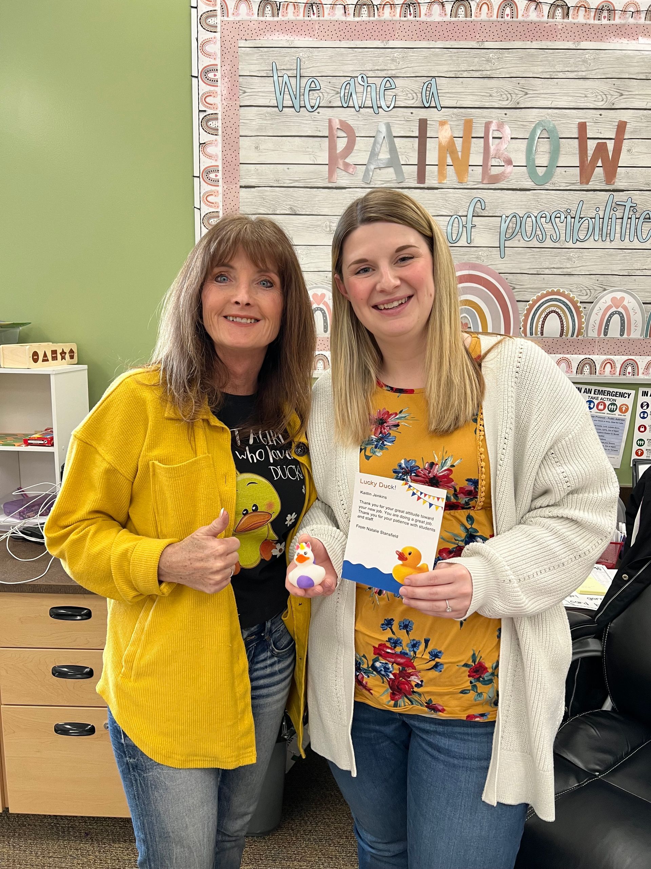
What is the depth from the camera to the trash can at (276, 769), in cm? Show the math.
Edge pixels: (287, 713), (248, 836)
Real span across the line of sight: about 41.0 cm
Span in the image = sqrt((287 - 248)^2 + (836 - 713)^2) = 129 px
Focal length: about 590 px
Depth = focal length * real span / span in the image = 590 * 41.0 / 129 = 187.5 cm
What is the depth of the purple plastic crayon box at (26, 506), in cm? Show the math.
Edge pixels: (2, 508), (55, 498)
Real span across the line of sight: about 19.3 cm
Span in the image = sqrt((55 - 2)^2 + (508 - 498)^2) = 54 px
Depth = focal length * real span / span in the image = 590 * 19.3 / 54 = 210.9 cm
